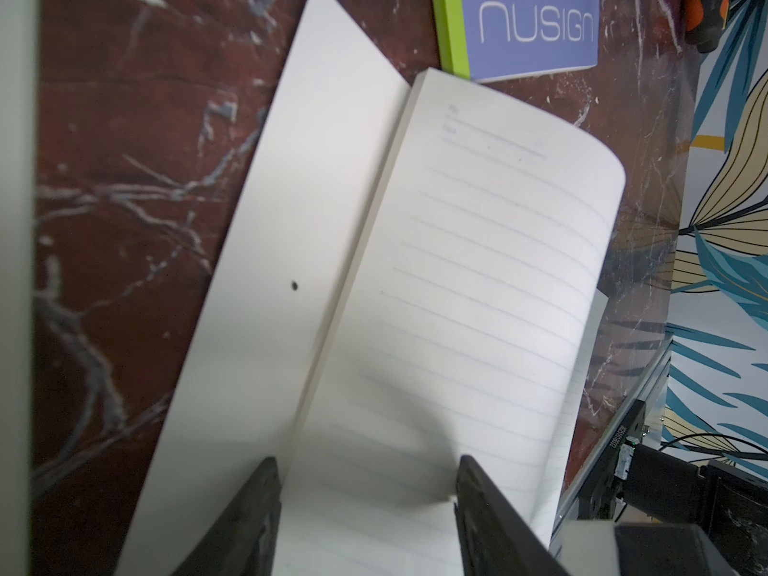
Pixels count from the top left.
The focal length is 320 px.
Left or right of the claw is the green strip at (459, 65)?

right

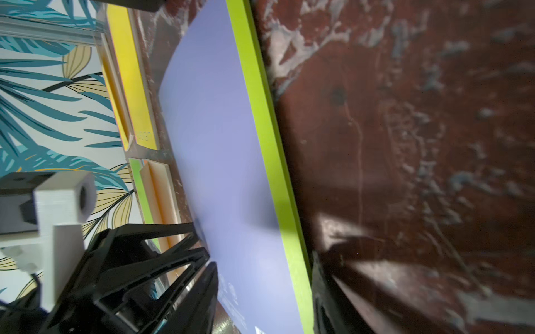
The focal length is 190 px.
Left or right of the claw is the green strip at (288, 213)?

right

